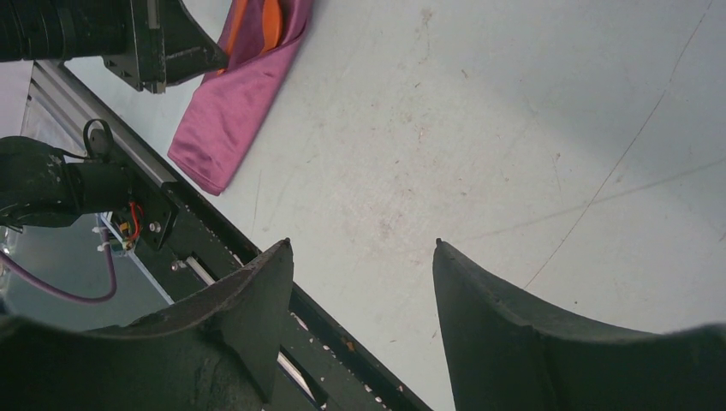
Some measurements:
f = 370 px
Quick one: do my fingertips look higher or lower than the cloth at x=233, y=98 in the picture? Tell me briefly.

In the picture, the fingertips appear lower than the cloth at x=233, y=98.

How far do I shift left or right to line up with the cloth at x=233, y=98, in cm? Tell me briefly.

12.7 cm left, approximately.

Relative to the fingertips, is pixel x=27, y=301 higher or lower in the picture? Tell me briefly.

Pixel x=27, y=301 is lower in the picture.

